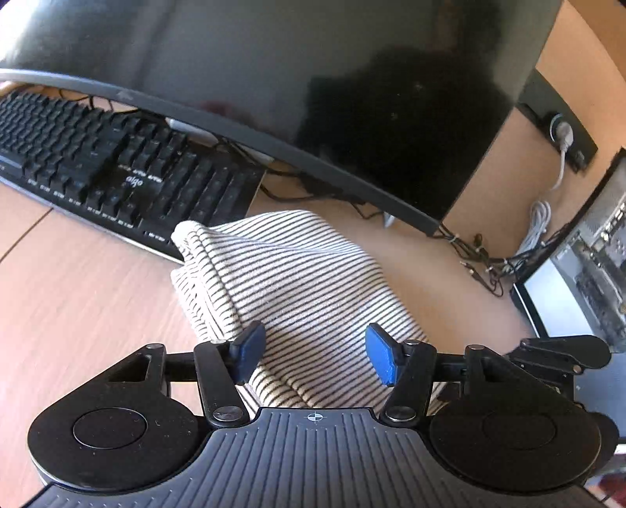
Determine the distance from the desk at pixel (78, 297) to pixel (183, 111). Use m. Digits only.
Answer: 0.213
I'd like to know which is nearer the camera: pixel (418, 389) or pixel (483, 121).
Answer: pixel (418, 389)
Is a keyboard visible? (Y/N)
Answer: Y.
